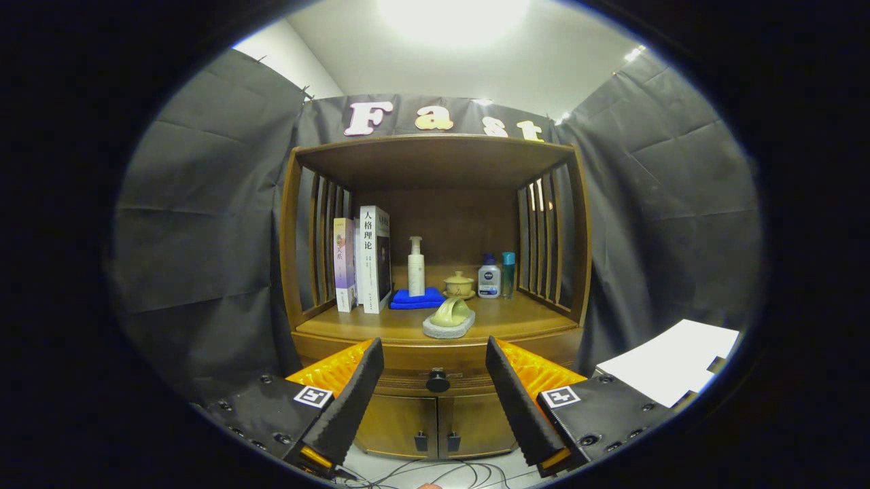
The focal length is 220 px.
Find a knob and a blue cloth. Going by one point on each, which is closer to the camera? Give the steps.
Knob: pixel (436, 384), depth ~ 28.2 cm
Blue cloth: pixel (427, 301), depth ~ 52.2 cm
Comparison: 28.2 < 52.2
Closer to the camera: knob
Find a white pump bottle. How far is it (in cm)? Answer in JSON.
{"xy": [415, 259], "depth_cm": 57.9}
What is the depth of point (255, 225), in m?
0.671
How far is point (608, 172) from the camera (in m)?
0.914
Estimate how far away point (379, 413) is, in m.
0.318
